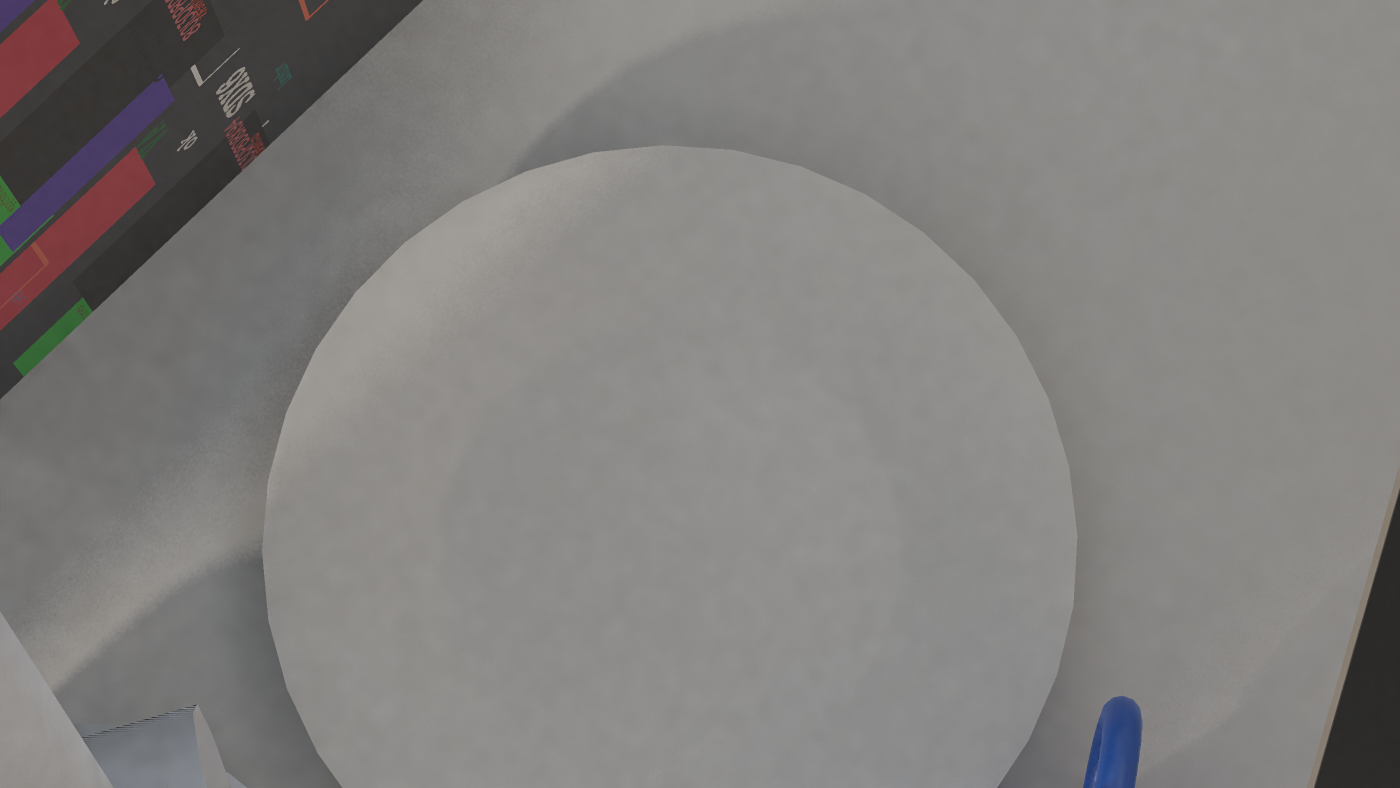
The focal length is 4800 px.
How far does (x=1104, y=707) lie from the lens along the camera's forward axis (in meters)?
1.226

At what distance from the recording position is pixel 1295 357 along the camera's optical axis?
4.245 feet

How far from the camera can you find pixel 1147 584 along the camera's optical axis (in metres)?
1.283

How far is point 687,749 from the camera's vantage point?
1.272m

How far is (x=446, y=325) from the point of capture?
4.209 ft

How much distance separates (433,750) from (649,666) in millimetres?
62

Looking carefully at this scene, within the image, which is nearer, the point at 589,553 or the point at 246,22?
the point at 246,22

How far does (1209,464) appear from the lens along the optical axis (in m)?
1.289

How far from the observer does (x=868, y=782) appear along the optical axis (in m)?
1.263

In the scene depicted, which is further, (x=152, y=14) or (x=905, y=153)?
(x=905, y=153)

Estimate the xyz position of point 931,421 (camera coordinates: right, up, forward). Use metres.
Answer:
(0.062, -0.007, 1.281)

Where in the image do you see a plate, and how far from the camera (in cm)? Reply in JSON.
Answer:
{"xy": [669, 496], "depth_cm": 128.4}

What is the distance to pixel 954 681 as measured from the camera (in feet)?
4.156

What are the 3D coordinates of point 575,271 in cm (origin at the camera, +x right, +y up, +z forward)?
(-3.3, 3.3, 128.8)

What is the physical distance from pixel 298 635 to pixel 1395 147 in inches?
12.79

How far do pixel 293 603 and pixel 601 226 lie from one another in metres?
0.130

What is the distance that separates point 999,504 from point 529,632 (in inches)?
5.10
